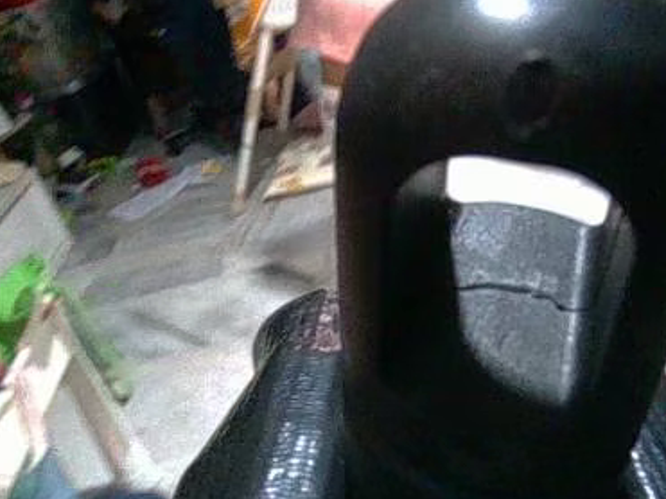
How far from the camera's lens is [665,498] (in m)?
0.059

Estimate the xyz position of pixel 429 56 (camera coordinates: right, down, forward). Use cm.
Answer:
(0.8, -1.5, 5.7)

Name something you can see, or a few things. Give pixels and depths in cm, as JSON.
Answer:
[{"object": "broom handle", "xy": [535, 270], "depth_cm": 6.5}]

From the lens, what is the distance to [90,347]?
4.074ft

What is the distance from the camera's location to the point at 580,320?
60mm

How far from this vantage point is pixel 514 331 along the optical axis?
6.1cm

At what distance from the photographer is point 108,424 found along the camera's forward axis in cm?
124.2

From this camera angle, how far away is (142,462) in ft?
4.329

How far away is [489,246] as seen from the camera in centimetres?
6.7

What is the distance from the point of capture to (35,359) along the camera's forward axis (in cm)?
106.5

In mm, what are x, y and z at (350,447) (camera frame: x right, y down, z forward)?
(2, 17, 61)
